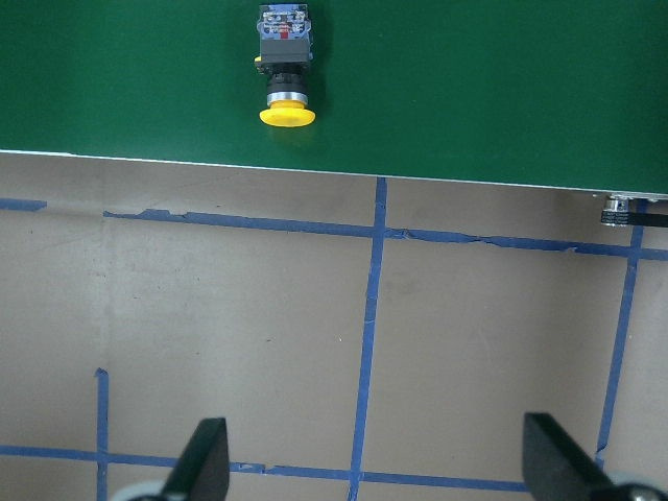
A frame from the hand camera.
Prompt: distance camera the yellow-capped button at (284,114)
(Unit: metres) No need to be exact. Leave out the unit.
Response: 0.34

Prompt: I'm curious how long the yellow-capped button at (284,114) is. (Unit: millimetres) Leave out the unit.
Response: 38

